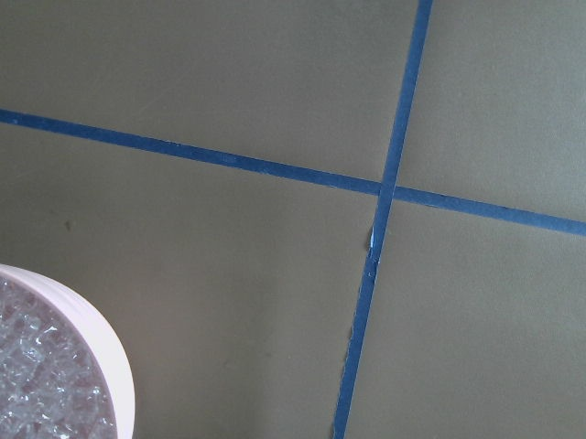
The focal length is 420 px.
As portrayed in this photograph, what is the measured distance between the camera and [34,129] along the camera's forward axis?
32.6 centimetres

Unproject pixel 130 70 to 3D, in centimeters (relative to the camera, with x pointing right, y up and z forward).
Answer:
(-12.5, 11.3, 32.4)

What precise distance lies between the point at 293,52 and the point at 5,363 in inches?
11.66

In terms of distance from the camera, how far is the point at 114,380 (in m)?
0.240

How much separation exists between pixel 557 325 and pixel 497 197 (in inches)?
4.22

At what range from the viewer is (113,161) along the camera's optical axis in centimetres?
32.5

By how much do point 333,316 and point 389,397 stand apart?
0.245ft

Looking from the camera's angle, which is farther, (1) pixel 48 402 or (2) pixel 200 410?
(2) pixel 200 410

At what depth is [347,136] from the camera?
0.321 m

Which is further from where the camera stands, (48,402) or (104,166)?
(104,166)

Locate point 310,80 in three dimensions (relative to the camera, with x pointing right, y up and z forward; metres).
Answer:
(0.013, 0.105, 0.321)

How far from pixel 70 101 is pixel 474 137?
0.310m

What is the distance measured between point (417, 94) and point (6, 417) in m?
0.363

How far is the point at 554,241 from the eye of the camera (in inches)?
12.52

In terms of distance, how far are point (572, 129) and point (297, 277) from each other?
236 millimetres

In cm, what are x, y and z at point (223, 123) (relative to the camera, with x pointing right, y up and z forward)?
(-5.3, 7.3, 32.3)

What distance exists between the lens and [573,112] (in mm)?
317

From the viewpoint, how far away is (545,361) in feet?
1.046

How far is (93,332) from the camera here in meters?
0.246

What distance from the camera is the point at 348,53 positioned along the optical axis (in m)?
0.320

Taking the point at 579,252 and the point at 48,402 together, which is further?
the point at 579,252
